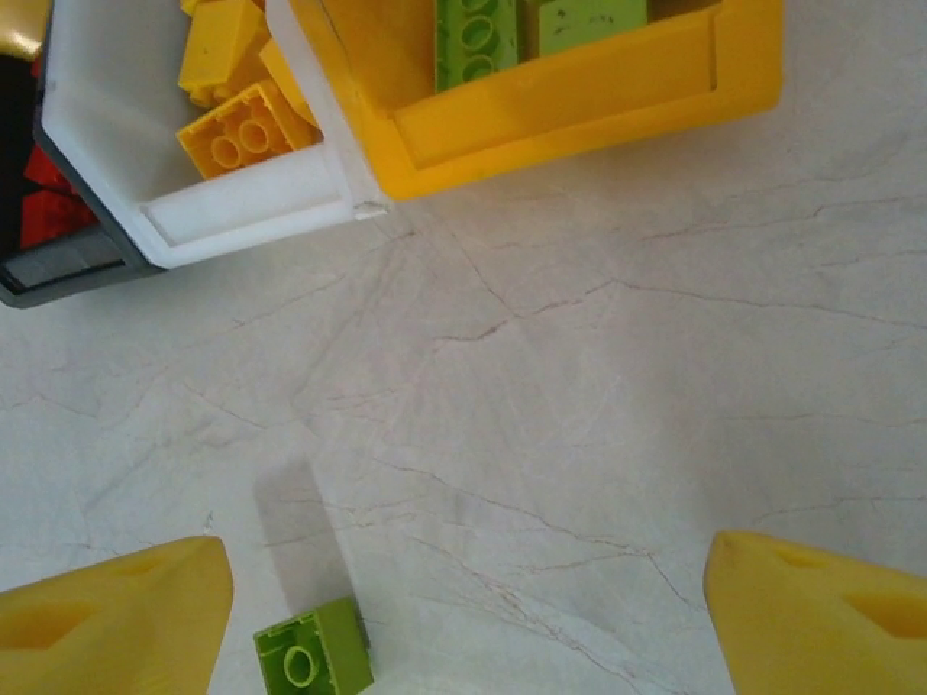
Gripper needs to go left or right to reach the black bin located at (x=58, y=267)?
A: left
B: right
A: left
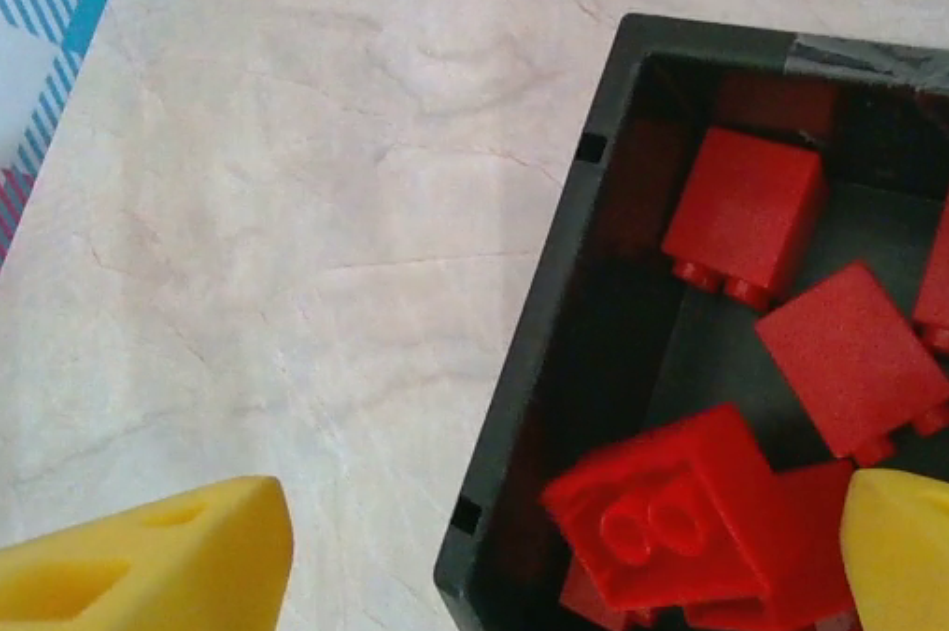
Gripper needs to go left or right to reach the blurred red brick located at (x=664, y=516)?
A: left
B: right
B: right
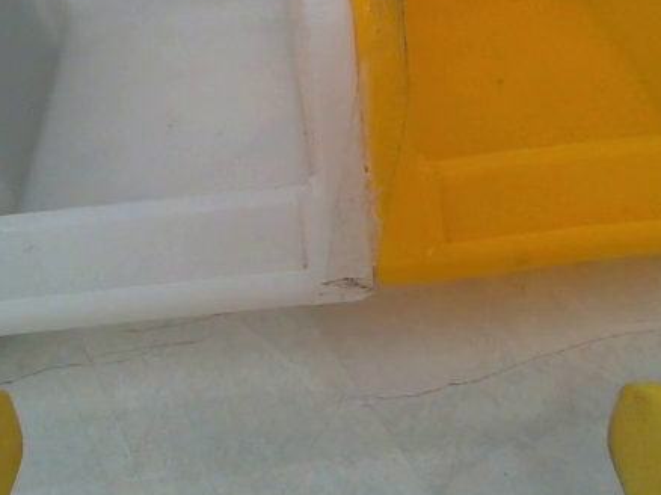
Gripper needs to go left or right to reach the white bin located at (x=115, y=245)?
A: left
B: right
A: left
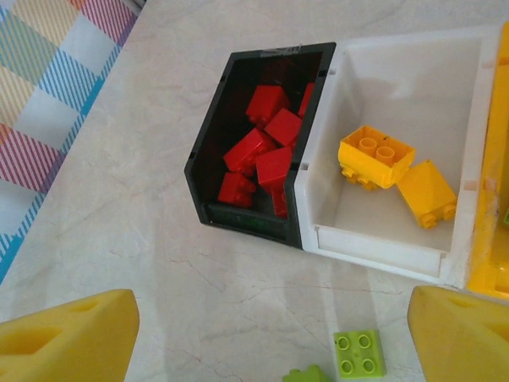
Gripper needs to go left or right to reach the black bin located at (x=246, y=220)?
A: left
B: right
A: left
